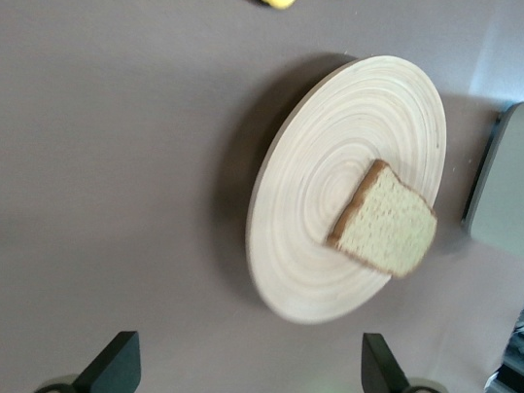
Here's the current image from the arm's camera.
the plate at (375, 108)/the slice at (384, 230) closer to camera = plate
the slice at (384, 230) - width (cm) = 10
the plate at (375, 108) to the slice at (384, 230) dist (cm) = 15
